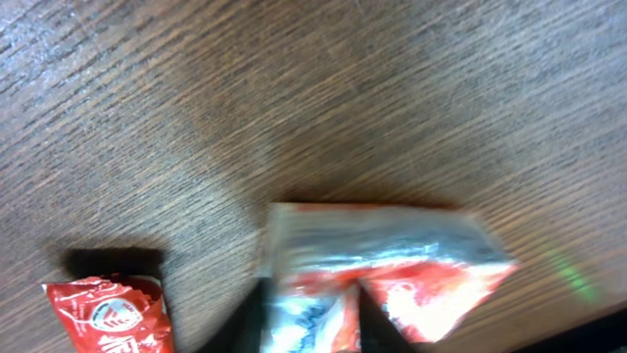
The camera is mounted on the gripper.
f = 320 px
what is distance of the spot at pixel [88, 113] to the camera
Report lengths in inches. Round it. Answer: Close to 3 inches.
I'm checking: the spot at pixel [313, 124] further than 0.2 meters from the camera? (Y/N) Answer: N
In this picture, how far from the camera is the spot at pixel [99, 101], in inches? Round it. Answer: 3 inches, roughly.
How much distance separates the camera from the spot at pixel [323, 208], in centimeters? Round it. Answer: Maybe 10 centimeters.
